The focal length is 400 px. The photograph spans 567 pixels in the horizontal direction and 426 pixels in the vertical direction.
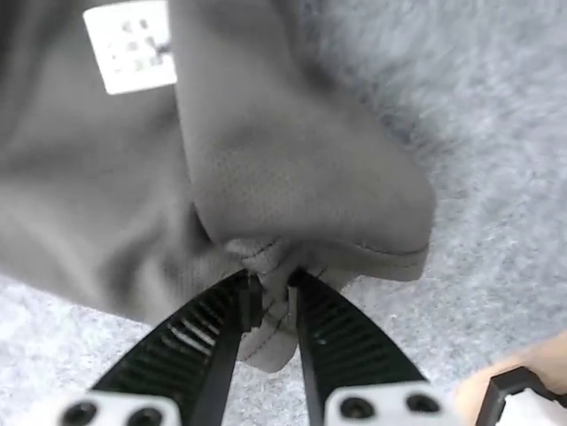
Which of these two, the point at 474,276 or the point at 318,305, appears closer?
the point at 318,305

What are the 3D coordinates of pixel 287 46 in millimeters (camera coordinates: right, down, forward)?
(3, -42, 105)

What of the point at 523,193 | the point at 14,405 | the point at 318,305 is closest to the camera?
the point at 318,305

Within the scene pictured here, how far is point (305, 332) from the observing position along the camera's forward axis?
0.099 metres

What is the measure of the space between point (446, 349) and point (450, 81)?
0.099 meters

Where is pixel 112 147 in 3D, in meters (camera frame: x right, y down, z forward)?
(-0.047, -0.018, 0.118)

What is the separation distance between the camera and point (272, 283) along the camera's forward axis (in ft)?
0.419

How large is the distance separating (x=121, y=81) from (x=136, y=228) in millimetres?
42

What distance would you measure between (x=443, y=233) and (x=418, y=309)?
0.031 metres

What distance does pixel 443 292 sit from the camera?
0.144 meters

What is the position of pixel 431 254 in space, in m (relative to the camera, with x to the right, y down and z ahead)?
(0.053, 0.015, 0.138)

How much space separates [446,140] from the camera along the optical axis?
122mm

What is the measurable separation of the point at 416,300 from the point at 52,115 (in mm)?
132

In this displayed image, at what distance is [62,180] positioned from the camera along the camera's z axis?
11.9 centimetres

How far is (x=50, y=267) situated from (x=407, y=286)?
119 mm

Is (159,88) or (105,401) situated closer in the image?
(105,401)

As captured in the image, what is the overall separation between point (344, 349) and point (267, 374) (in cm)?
8.0

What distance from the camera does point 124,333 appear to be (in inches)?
6.06

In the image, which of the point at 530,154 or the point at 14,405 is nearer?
the point at 530,154

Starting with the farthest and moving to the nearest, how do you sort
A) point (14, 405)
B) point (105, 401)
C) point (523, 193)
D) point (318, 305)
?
point (14, 405), point (523, 193), point (318, 305), point (105, 401)

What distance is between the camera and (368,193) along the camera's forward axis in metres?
0.117

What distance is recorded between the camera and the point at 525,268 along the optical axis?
14.0 cm

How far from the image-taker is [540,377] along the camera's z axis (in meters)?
0.161
